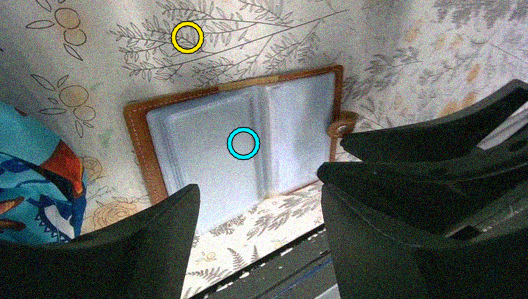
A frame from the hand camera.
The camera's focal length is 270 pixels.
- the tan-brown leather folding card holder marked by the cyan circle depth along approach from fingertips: 0.045 m
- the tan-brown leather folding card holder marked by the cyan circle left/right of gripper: Left
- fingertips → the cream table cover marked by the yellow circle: 0.094 m
